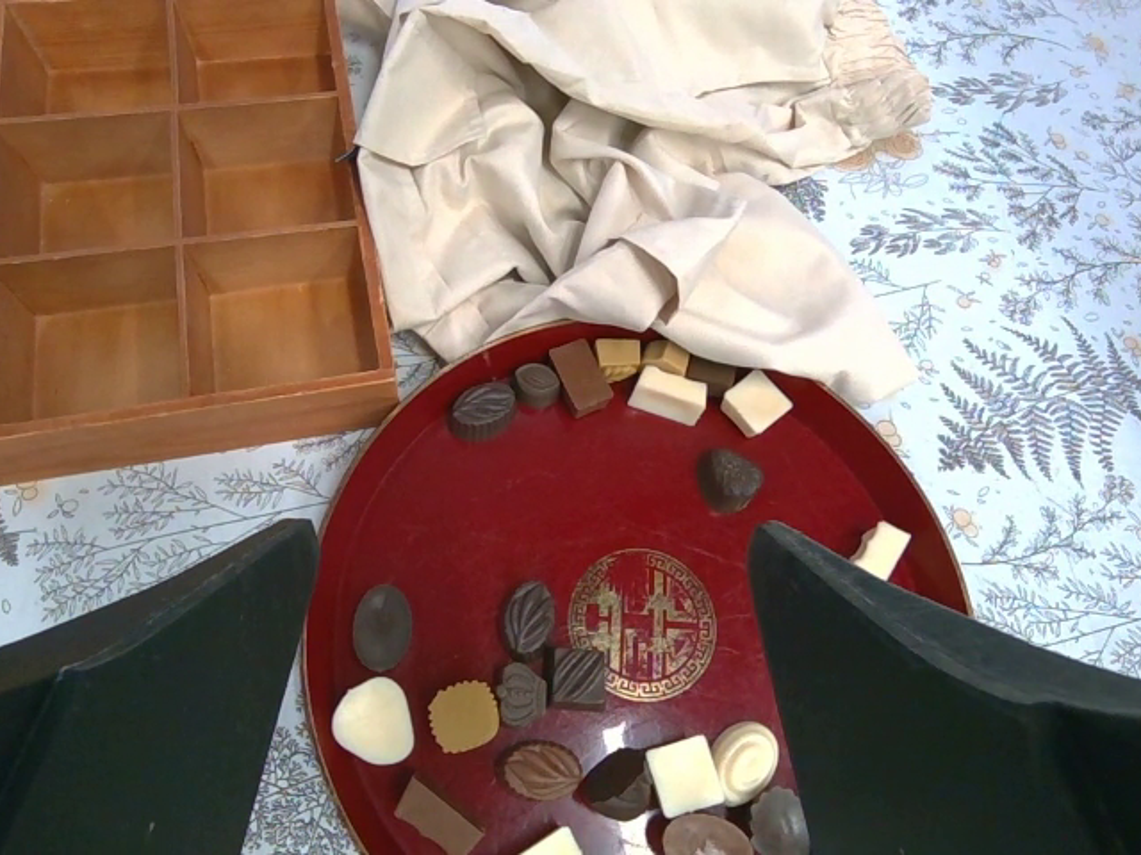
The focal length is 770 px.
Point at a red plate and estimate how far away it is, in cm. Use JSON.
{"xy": [564, 506], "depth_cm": 37.2}
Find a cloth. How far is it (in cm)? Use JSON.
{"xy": [580, 138], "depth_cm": 41.7}
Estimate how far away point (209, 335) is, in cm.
38.3
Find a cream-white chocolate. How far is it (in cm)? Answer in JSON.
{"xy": [747, 752], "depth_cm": 32.5}
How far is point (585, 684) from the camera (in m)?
0.328
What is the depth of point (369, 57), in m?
0.468
